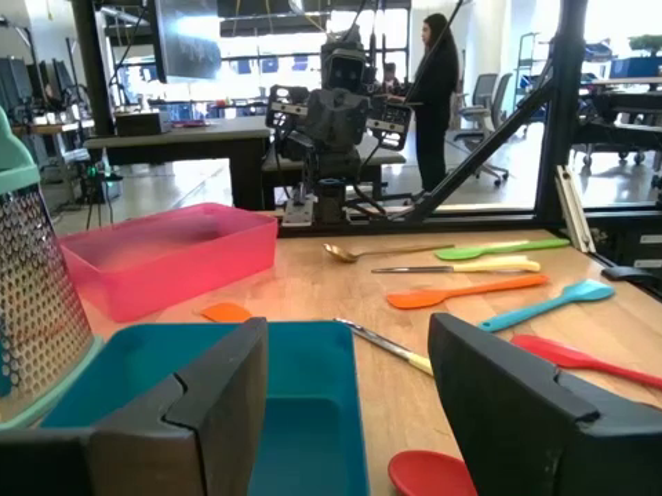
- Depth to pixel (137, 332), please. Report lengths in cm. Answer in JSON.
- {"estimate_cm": 35.1}
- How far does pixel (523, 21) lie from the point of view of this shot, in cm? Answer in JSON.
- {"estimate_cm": 445.4}
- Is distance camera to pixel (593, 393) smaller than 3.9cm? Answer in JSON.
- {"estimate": false}
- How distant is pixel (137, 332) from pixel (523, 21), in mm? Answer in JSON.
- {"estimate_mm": 5106}
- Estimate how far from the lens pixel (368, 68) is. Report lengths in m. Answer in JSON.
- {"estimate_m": 0.582}
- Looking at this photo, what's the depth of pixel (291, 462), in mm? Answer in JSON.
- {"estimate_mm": 307}
